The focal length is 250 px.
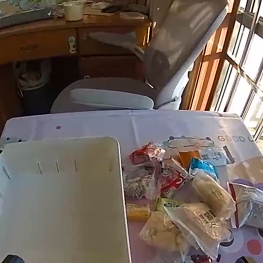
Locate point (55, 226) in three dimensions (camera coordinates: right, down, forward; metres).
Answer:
(-0.141, 0.170, 0.415)

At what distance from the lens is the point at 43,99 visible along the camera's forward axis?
1.647 metres

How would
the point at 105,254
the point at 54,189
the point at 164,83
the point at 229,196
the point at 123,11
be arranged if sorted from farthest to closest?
the point at 123,11, the point at 164,83, the point at 54,189, the point at 229,196, the point at 105,254

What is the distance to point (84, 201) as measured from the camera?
0.460 meters

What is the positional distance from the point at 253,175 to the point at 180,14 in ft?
2.235

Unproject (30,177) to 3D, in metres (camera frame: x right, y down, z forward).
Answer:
(-0.217, 0.092, 0.493)

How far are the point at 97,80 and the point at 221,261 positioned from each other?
0.992 m

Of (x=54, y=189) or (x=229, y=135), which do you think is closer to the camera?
(x=54, y=189)

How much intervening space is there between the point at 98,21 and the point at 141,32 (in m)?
0.214

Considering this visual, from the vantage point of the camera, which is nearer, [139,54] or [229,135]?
[229,135]

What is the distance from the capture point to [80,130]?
61.9 cm

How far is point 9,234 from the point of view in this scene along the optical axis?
15.52 inches

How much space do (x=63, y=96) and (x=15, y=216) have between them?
2.452ft

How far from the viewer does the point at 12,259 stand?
8.5 centimetres

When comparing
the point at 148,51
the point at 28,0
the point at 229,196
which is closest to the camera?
the point at 229,196

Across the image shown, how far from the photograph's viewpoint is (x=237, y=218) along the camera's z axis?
431 millimetres

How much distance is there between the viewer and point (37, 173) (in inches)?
19.59

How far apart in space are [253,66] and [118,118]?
0.524 m

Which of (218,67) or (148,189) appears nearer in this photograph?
(148,189)

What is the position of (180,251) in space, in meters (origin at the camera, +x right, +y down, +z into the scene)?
(0.083, 0.193, 0.366)

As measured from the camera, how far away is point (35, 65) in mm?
1569

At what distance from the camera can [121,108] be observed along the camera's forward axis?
0.693 m

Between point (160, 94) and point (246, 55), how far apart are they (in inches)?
14.53
